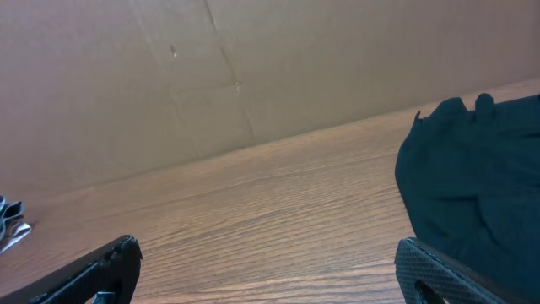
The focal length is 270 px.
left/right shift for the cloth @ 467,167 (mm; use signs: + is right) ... 265
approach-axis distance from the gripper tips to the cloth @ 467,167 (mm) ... 250
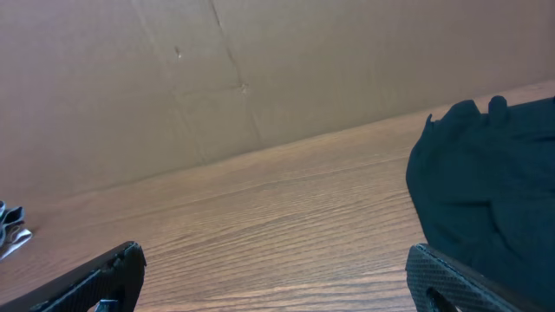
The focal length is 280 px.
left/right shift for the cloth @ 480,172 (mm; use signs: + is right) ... 265
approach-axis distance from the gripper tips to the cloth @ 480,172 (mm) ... 250
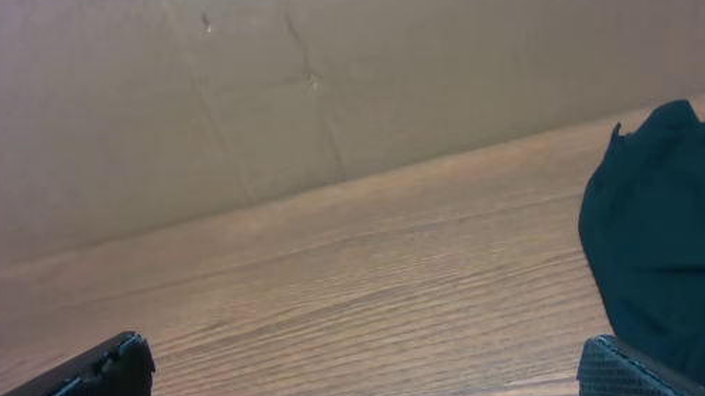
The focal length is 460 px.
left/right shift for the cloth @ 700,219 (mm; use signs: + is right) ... 263
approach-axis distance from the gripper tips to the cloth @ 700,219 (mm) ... 247
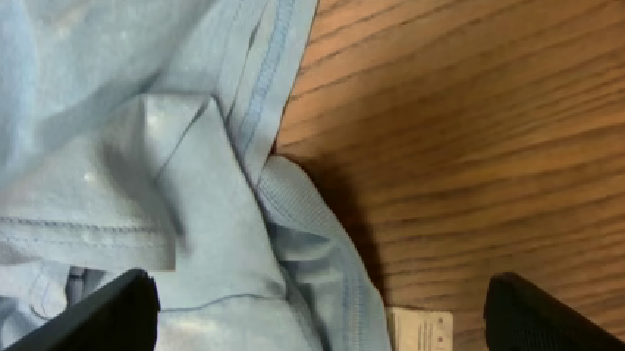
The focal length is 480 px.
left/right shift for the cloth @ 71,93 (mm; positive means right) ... -95
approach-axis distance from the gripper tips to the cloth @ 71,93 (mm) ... 97
